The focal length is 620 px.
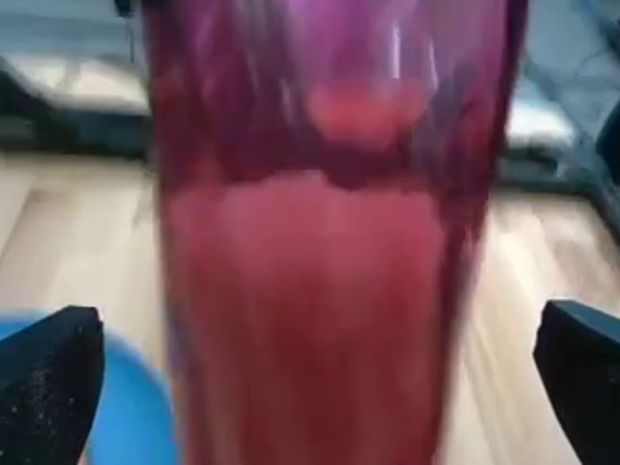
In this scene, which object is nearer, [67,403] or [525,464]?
[67,403]

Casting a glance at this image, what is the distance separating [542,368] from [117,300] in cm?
37.4

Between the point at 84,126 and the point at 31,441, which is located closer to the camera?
the point at 31,441

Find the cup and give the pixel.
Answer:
(330, 208)

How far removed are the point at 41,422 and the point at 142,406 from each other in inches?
10.77

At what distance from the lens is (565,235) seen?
1.909 feet

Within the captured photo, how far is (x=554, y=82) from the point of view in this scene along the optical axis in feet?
8.899

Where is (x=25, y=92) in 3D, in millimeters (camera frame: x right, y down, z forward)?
(-244, -120, 513)

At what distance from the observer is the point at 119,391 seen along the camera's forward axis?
346 millimetres

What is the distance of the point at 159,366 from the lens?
40.2 cm

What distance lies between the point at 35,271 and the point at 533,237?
423mm

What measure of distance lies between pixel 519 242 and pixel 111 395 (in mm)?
377

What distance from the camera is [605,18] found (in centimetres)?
345.3

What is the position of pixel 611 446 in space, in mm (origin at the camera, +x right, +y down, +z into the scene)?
(42, 30, 90)

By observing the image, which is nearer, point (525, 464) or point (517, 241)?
point (525, 464)

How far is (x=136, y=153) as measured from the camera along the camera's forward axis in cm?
55.3

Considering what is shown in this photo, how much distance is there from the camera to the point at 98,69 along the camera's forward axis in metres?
0.672

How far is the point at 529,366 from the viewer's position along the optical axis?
1.486 ft
